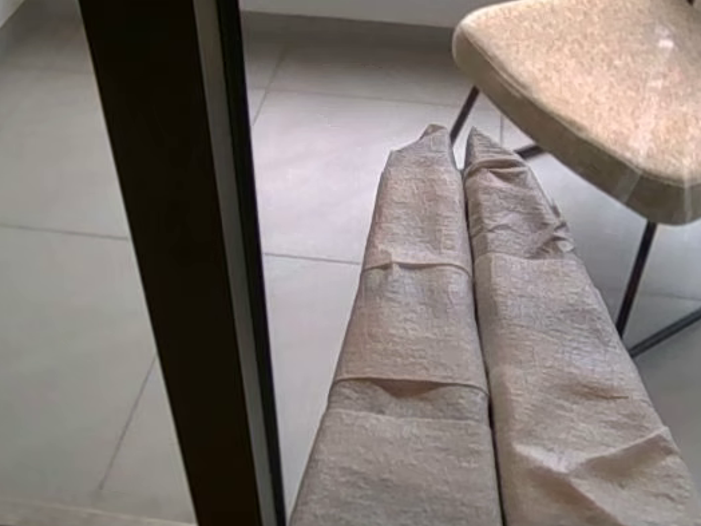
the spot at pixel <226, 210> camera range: 28 in
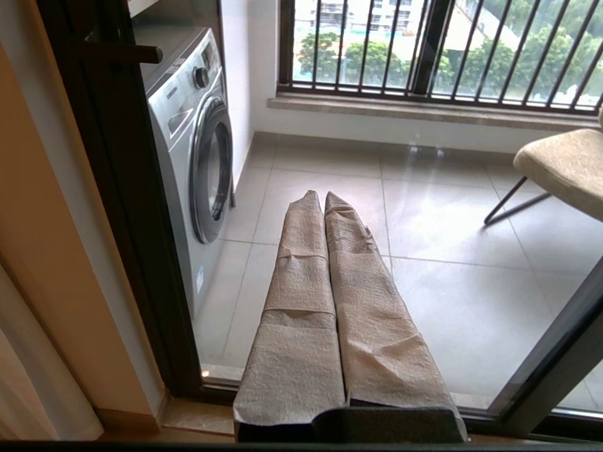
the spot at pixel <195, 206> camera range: 44 in
